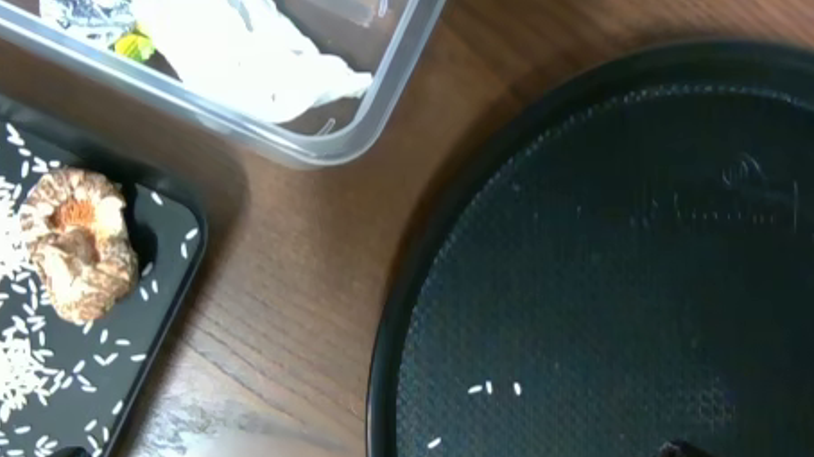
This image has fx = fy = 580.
Lengthwise, the brown biscuit comes in at around 66 mm.
Edge to edge, the brown biscuit spans 40 mm.
The depth of the round black tray is 279 mm.
The camera sees the white tissue at a depth of 244 mm.
Seen from the camera, the brown biscuit lies at a depth of 243 mm.
